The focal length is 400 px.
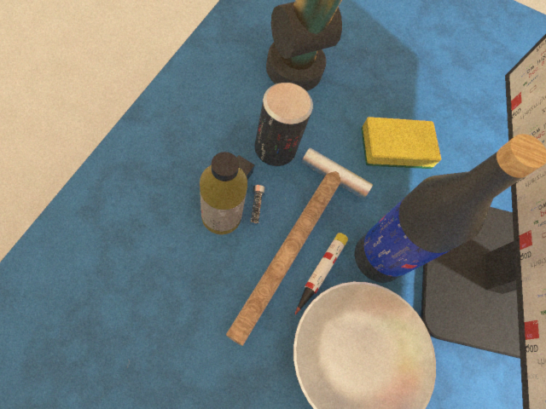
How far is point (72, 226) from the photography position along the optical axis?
541 mm

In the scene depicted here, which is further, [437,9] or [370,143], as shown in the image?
[437,9]

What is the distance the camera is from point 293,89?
53.2cm

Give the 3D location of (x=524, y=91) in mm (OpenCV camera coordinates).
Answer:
(364, -164, 588)

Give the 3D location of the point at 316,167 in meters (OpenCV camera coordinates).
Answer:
(0.066, -0.056, 0.610)

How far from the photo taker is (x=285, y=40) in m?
0.60

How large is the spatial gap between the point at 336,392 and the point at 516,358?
262 millimetres

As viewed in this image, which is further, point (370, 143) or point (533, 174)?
point (370, 143)

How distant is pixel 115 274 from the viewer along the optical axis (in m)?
0.52

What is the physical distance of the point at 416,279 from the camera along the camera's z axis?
581mm

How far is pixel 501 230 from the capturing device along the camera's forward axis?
622 mm

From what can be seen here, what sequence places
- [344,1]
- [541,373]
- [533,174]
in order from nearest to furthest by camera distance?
1. [541,373]
2. [533,174]
3. [344,1]

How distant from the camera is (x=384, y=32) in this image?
0.77 meters

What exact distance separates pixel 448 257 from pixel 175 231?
15.57 inches

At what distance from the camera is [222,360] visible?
502 millimetres

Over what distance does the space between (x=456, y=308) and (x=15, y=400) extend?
0.56 m

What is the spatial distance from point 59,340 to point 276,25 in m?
0.53
